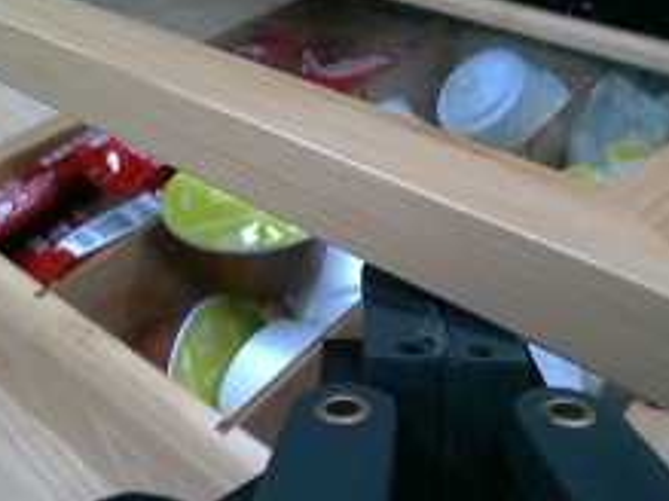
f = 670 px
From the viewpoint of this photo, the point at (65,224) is 23.6 cm away.
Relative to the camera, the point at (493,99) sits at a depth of 25.0 cm.
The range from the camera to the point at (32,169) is 22.9 cm.
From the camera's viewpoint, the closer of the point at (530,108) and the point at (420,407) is the point at (420,407).
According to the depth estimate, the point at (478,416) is 7.8 cm from the camera.
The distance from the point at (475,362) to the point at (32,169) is 19.7 cm.
